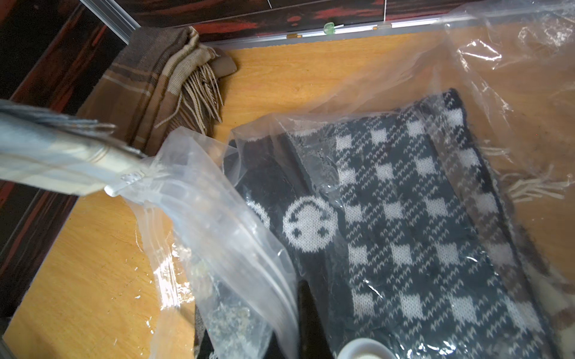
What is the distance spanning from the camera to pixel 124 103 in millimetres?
356

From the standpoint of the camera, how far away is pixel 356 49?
0.368m

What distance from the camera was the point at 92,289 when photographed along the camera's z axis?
374 mm

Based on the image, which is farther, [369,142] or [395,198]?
[369,142]

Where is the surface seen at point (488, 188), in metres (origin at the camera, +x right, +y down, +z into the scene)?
(0.179, 0.009, 0.180)

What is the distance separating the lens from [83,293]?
379mm

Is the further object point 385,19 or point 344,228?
point 385,19

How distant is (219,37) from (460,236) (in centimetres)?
61.3

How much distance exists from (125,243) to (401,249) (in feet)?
1.528

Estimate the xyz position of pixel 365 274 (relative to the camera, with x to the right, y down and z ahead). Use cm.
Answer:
(6.5, 7.6, 17.0)

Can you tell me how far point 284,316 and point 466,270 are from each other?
17.7cm

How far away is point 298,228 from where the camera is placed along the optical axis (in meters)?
0.185

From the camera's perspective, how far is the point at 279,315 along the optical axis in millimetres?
73

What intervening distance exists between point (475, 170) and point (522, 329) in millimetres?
116

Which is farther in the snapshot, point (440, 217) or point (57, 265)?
point (57, 265)

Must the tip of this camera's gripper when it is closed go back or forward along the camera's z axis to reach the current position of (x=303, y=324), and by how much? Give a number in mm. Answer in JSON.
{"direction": "back", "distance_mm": 26}

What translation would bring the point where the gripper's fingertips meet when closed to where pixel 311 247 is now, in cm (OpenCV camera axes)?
(2.0, 0.6, 8.3)

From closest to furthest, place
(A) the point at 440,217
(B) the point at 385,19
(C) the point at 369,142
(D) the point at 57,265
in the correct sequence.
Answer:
(A) the point at 440,217 < (C) the point at 369,142 < (B) the point at 385,19 < (D) the point at 57,265

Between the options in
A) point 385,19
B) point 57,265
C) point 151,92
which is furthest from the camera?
point 57,265

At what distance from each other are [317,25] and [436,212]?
0.414 metres

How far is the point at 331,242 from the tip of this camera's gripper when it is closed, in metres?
0.095

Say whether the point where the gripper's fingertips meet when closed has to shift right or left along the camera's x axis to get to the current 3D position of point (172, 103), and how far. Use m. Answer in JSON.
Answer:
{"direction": "left", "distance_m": 0.200}

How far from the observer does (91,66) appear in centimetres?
52.3

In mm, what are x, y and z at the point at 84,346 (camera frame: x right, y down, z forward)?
(-344, 265, 339)

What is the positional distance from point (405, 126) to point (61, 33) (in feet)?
2.453

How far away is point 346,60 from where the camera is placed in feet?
1.200

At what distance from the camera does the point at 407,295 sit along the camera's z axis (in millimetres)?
170
